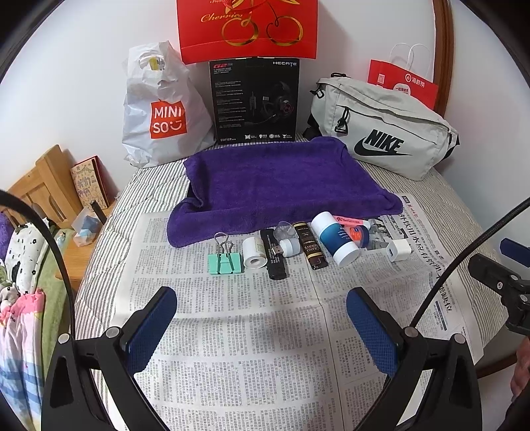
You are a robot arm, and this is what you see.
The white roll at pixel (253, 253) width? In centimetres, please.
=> 2.8
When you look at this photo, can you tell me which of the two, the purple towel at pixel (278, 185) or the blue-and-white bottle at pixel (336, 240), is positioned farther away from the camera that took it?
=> purple towel
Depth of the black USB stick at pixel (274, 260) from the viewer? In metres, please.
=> 0.256
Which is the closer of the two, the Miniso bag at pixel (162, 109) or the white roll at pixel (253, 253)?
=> white roll
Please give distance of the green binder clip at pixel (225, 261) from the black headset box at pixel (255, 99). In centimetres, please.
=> 39.3
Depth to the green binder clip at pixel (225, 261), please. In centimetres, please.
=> 25.3
